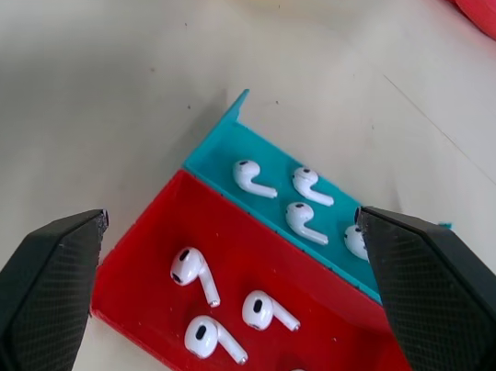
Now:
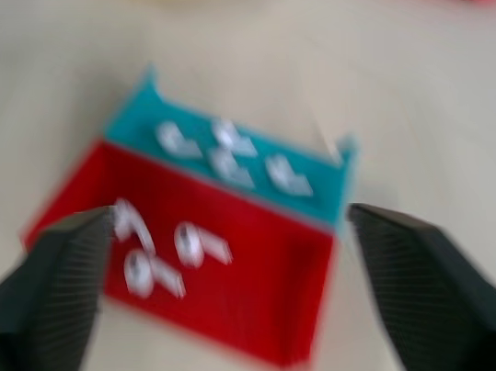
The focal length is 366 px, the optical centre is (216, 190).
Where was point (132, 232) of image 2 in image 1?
[200, 287]
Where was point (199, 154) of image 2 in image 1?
[280, 203]
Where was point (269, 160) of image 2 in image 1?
[352, 226]
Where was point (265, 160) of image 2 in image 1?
[348, 225]
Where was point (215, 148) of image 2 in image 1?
[298, 200]
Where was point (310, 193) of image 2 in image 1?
hidden
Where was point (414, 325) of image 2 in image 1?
on the gripper
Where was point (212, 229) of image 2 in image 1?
[284, 298]
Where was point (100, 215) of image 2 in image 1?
on the gripper
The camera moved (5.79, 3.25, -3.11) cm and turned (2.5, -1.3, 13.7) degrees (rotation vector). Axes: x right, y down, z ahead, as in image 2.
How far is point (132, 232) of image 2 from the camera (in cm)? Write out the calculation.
Match in image 1: (200, 287)
Lens distortion: small
Corrected for the turn = (200, 287) rotated by (-2.5, 1.3, -13.7) degrees = (234, 304)
Shift in x = 234 - 132 = 102 px
Pixels from centre = 234 - 216 = 18 px
Depth = (focal length * move right - pixels from centre * move ahead) / shift = (366 * 5.79 - 18 * (-3.11)) / 102 = (2119.14 - (-55.98)) / 102 = 2175.12 / 102 = 21.3 cm
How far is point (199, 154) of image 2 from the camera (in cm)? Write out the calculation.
Match in image 1: (280, 203)
Lens distortion: small
Corrected for the turn = (280, 203) rotated by (-2.5, 1.3, -13.7) degrees = (292, 202)
Shift in x = 292 - 199 = 93 px
Pixels from centre = 292 - 216 = 76 px
Depth = (focal length * move right - pixels from centre * move ahead) / shift = (366 * 5.79 - 76 * (-3.11)) / 93 = (2119.14 - (-236.36)) / 93 = 2355.5 / 93 = 25.3 cm
